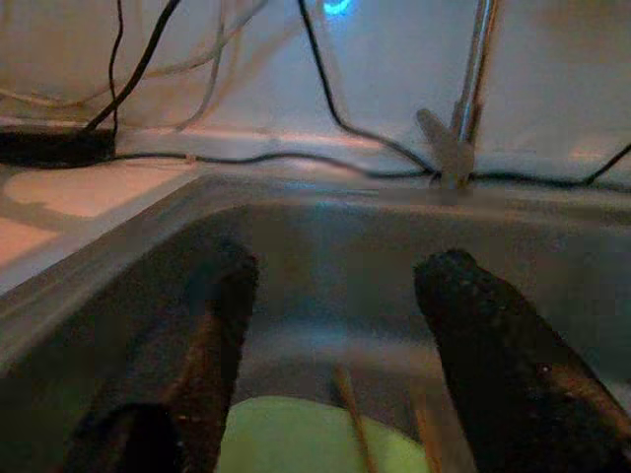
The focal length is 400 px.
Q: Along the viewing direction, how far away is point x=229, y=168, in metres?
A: About 0.451 metres.
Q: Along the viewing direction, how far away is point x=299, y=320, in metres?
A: About 0.411 metres.
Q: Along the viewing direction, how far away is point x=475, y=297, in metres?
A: About 0.077 metres.
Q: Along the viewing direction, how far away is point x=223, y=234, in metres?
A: About 0.352 metres.
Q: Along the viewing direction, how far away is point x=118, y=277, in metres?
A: About 0.240 metres.
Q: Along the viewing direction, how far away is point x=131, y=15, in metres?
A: About 0.430 metres.
